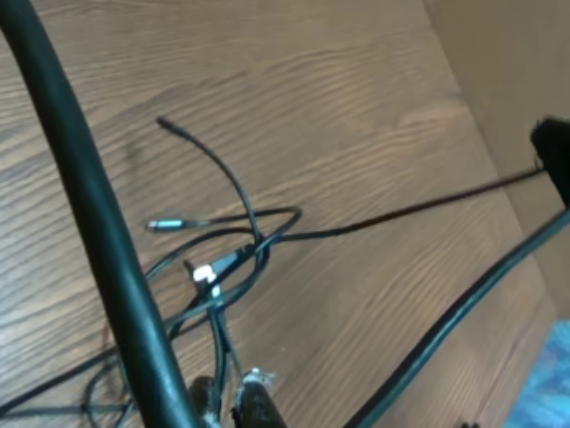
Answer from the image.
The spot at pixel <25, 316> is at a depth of 0.341 m.
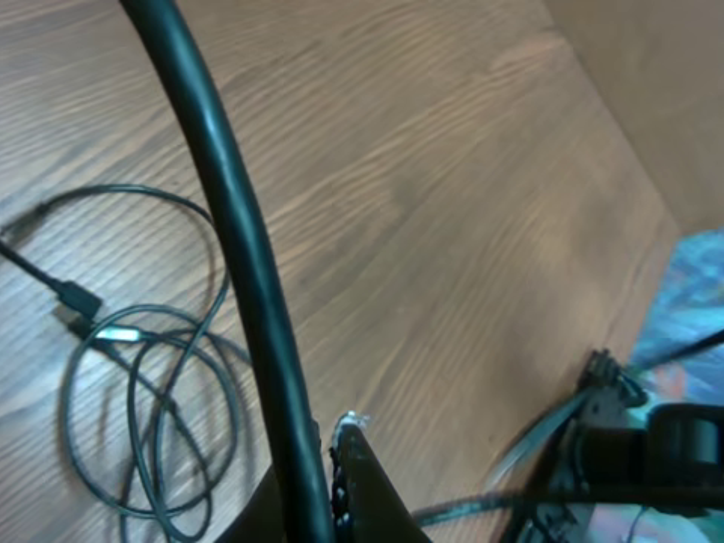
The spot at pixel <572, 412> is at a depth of 0.562 m.
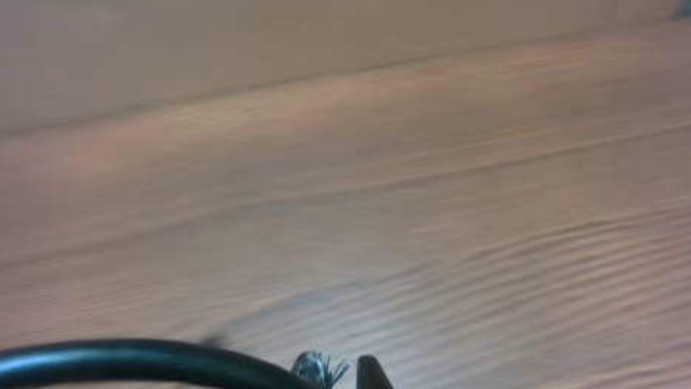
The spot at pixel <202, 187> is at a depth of 0.466 m.
